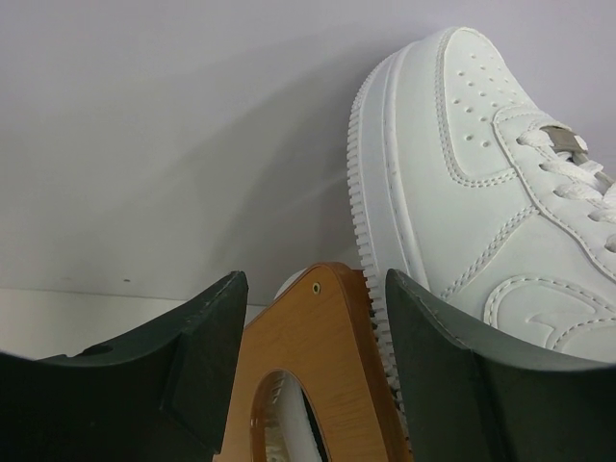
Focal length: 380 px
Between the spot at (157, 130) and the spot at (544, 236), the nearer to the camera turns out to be the spot at (544, 236).
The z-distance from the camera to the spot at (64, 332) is 368 mm.
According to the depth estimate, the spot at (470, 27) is 199 mm from the camera.
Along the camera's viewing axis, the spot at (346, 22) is 188 mm out.
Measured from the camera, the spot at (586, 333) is 112 mm away.
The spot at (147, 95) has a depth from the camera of 207 mm.
